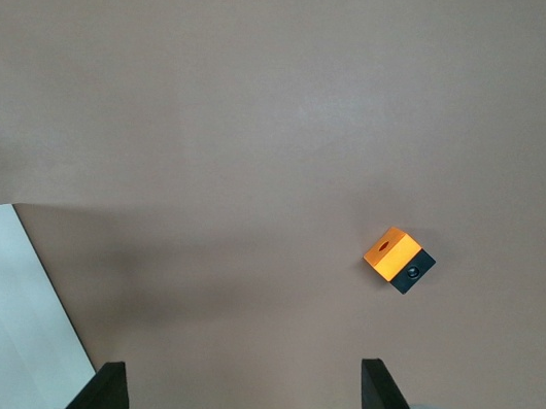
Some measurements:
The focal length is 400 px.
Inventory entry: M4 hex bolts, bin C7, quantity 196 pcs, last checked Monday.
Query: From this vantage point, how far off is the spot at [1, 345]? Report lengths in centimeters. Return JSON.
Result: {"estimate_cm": 51.6}
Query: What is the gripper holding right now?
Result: Nothing, it's empty.
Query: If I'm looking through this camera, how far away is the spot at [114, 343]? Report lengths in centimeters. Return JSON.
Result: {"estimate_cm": 68.5}
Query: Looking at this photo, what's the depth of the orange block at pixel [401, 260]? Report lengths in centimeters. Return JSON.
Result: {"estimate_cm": 59.0}
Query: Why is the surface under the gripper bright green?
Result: It isn't green; the surface is a plain greyish beige.
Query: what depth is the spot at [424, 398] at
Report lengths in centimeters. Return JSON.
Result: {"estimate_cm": 69.3}
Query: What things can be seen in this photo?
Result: A small orange and black block, a pale flat panel at the left edge, and two black gripper fingers, all over a plain greyish surface.
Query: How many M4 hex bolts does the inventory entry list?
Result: 196 pcs
